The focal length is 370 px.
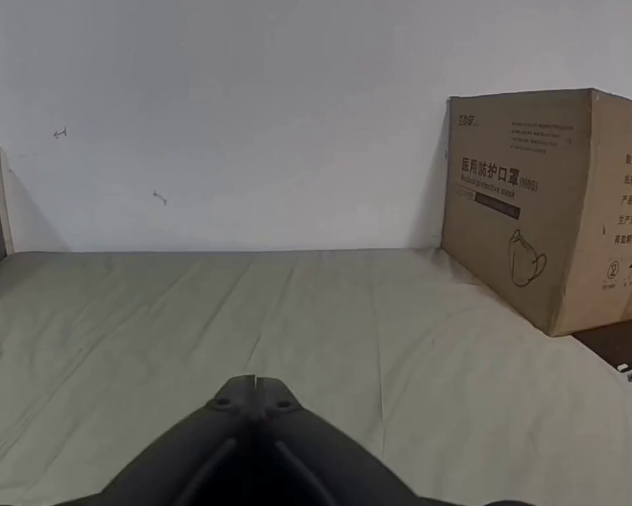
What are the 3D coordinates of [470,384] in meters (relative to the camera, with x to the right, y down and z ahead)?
(0.253, 0.211, 0.554)

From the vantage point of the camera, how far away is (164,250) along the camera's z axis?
1.124 metres

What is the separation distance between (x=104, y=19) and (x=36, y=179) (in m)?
0.571

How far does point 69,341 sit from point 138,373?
179mm

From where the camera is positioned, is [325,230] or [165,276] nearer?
[165,276]

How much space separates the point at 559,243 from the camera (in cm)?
67.8

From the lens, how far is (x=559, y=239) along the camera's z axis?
2.224 ft

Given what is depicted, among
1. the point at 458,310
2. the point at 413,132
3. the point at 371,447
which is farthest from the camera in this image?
the point at 413,132

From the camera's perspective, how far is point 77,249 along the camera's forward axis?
3.523 ft

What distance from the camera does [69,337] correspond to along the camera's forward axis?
589 millimetres

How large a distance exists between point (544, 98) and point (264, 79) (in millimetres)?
746

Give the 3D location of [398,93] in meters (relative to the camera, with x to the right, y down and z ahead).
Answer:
(0.267, -0.480, 1.069)

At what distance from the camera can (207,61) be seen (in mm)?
954

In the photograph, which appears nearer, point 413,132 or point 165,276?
point 165,276

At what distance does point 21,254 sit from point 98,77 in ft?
2.152

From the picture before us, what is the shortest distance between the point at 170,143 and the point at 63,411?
827 mm

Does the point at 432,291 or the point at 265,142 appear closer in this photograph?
the point at 432,291

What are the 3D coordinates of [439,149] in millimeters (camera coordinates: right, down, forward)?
(407, -323, 1148)

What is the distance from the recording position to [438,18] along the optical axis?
39.18 inches

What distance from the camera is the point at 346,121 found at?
3.529 feet

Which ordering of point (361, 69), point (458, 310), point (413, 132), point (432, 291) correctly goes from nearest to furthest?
1. point (458, 310)
2. point (432, 291)
3. point (361, 69)
4. point (413, 132)

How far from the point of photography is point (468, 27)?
40.01 inches

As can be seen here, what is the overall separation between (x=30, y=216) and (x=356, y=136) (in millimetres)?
1115
